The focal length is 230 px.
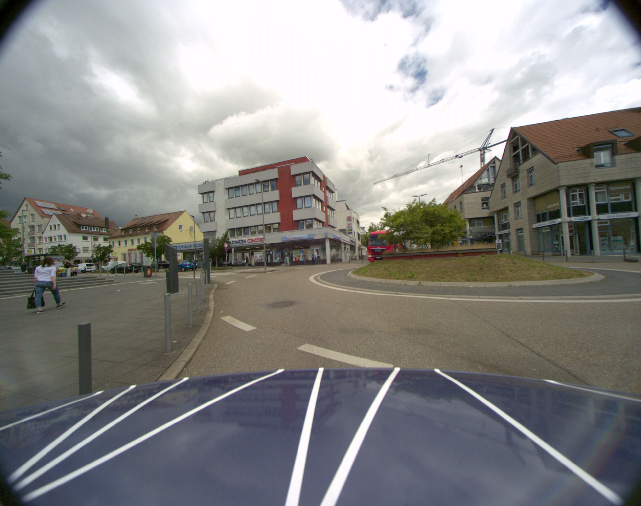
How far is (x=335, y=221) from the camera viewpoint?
45131 mm

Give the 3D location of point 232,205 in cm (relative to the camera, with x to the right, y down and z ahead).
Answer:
(-1551, -872, 3907)

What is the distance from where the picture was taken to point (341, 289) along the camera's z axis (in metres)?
10.0

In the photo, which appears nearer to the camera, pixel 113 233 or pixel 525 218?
pixel 525 218

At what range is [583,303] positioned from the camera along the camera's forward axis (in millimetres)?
6091

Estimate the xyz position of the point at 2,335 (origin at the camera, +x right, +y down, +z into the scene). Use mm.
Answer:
(-7484, 1879, 5279)

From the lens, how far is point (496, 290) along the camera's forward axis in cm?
811

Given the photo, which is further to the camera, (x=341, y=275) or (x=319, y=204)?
(x=319, y=204)

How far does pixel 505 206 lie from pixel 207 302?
39.1 metres

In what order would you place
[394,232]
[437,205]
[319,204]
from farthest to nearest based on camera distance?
[319,204], [437,205], [394,232]

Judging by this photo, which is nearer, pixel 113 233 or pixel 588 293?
pixel 588 293

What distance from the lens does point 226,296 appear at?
31.9ft

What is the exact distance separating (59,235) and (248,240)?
51030 mm

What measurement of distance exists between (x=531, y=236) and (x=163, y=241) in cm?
4964

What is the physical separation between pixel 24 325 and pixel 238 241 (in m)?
29.7

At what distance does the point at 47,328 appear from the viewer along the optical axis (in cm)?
571

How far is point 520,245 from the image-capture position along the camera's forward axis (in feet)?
96.0

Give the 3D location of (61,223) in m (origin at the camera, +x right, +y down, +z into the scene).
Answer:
(-58.92, -7.17, 50.96)

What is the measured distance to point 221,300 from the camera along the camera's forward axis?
8891mm

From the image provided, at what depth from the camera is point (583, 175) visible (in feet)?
71.2

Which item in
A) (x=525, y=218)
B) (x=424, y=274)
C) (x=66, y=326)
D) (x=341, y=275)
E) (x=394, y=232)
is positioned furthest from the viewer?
(x=525, y=218)

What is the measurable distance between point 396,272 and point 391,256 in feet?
9.21

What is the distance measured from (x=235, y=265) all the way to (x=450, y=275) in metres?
32.4
